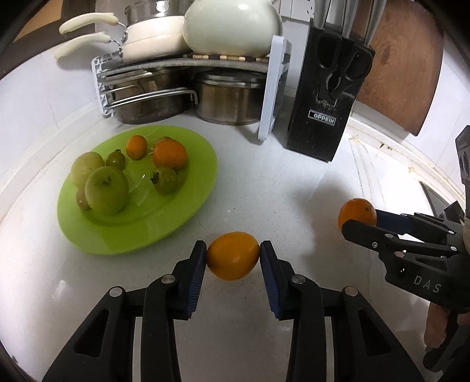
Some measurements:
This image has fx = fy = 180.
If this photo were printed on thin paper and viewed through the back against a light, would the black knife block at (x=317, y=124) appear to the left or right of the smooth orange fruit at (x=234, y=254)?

left

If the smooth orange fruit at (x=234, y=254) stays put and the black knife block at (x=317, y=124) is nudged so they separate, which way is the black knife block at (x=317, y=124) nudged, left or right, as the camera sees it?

right

